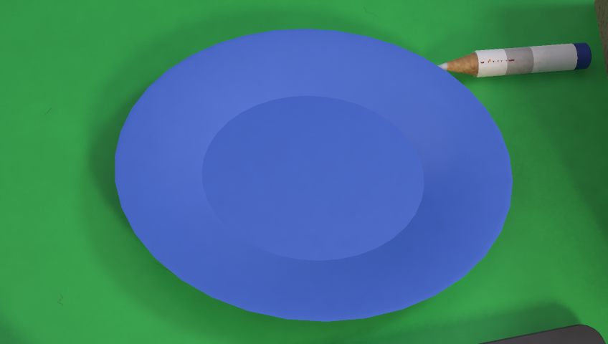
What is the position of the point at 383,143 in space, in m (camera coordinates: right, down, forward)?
(0.046, -0.016, 0.570)

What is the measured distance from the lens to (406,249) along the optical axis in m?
0.514

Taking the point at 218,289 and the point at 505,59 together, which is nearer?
the point at 218,289

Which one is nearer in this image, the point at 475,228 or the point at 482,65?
the point at 475,228

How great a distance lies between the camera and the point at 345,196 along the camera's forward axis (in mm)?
542

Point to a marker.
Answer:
(522, 60)

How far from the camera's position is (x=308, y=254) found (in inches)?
20.22

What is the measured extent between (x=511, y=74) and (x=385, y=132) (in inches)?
3.85

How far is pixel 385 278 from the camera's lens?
0.496m

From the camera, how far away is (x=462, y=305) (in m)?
0.502

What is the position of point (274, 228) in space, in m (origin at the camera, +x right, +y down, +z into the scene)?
(-0.015, 0.030, 0.524)

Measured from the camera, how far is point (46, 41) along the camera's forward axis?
62.3 centimetres

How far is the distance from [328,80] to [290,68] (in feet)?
0.079

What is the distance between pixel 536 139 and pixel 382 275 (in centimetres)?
14.8

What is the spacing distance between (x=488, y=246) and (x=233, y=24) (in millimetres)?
236

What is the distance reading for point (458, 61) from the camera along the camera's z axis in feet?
1.998

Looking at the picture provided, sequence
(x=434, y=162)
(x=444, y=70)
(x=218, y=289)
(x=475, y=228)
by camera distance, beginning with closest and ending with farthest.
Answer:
1. (x=218, y=289)
2. (x=475, y=228)
3. (x=434, y=162)
4. (x=444, y=70)

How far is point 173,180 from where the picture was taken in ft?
1.758
